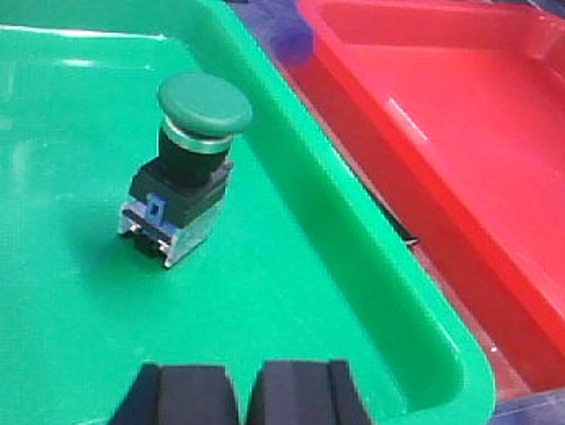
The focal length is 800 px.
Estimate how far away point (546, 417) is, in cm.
33.3
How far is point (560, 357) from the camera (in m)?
0.36
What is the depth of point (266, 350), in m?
0.32
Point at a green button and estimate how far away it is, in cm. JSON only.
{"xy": [204, 105], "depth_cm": 30.8}
